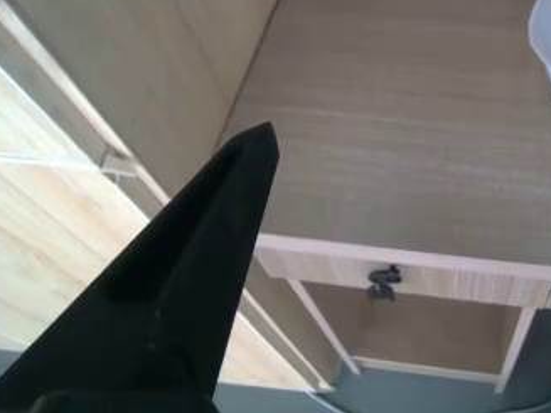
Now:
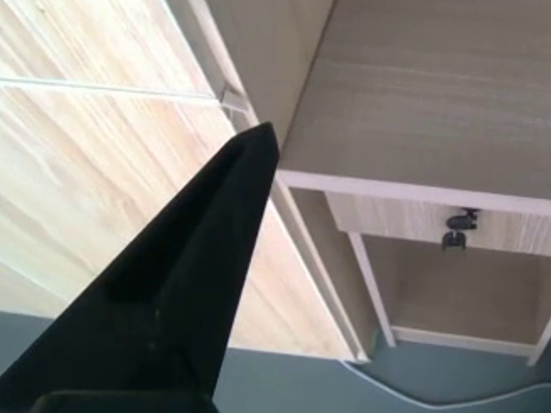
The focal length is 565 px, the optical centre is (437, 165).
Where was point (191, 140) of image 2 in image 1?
[82, 201]
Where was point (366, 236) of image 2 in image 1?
[304, 282]
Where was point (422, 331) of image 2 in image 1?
[384, 361]
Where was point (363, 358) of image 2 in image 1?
[325, 387]
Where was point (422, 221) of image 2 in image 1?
[350, 273]
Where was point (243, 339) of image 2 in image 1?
hidden
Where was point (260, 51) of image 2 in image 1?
[152, 107]
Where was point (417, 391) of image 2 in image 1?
out of view
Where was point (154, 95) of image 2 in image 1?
[29, 160]
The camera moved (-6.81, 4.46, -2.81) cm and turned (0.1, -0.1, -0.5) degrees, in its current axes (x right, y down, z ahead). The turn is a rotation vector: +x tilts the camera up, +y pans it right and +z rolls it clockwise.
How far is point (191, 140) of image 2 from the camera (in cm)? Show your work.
Match in image 1: (82, 201)
Lens distortion: small
With the camera's turn undone = (82, 201) rotated by (-0.1, 0.1, 0.5) degrees = (83, 199)
Shift in x = 83 − 191 = -108 px
Pixels from centre = 83 − 437 = -354 px
Depth = (focal length × move right − pixels from centre × move ahead) / shift = (565 × (-6.81) − (-354) × (-2.81)) / (-108) = (-3847.65 − 994.74) / (-108) = -4842.39 / (-108) = 44.8 cm
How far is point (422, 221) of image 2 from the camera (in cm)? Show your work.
Match in image 1: (350, 273)
Lens distortion: small
With the camera's turn undone = (350, 273) rotated by (-0.1, 0.1, 0.5) degrees = (350, 273)
Shift in x = 350 − 422 = -72 px
Pixels from centre = 350 − 437 = -87 px
Depth = (focal length × move right − pixels from centre × move ahead) / shift = (565 × (-6.81) − (-87) × (-2.81)) / (-72) = (-3847.65 − 244.47) / (-72) = -4092.12 / (-72) = 56.8 cm
